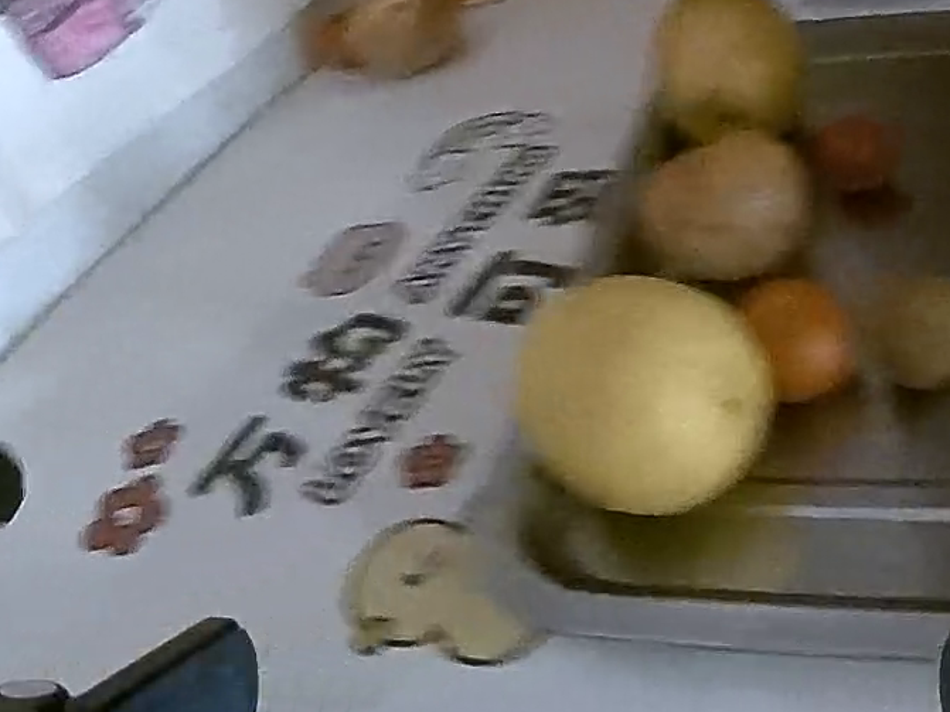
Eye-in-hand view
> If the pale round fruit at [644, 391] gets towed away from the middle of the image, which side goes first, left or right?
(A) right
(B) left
A
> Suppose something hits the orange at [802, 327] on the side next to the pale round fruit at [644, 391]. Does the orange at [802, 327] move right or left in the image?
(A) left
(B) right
B
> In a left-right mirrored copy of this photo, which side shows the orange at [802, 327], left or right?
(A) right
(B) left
B
